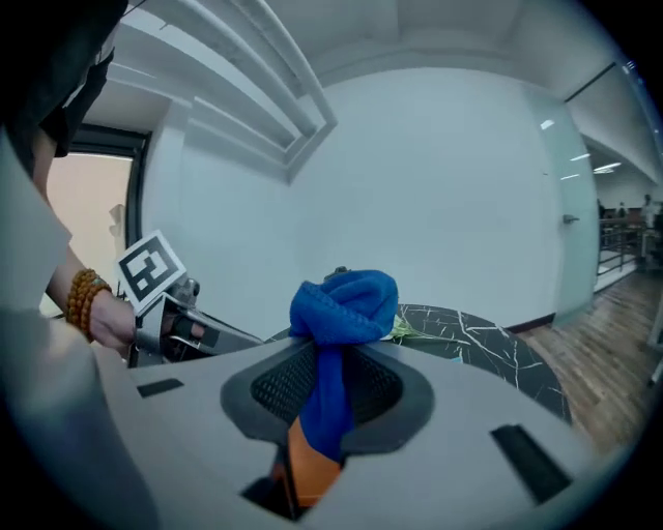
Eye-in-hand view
**Question:** what depth is the spot at (348, 152) at
A. 107cm B. 222cm
**Answer:** A. 107cm

**Question:** What's the camera depth reading for the spot at (233, 341)?
A. 7cm B. 14cm
**Answer:** B. 14cm

**Question:** I'm trying to tell which is farther from the camera, the spot at (215, 139) or the spot at (319, 130).
A. the spot at (319, 130) B. the spot at (215, 139)
**Answer:** A. the spot at (319, 130)

**Question:** From the camera, how far is the spot at (304, 208)?
A. 59cm B. 87cm C. 128cm
**Answer:** C. 128cm

**Question:** Guess how far the spot at (271, 183) is from the lens.
A. 72cm B. 111cm
**Answer:** B. 111cm

**Question:** depth of the spot at (338, 145)
A. 199cm B. 360cm C. 61cm D. 110cm
**Answer:** D. 110cm

**Question:** Estimate the distance that separates the spot at (348, 152) and the spot at (319, 130).
A. 58cm B. 39cm
**Answer:** B. 39cm

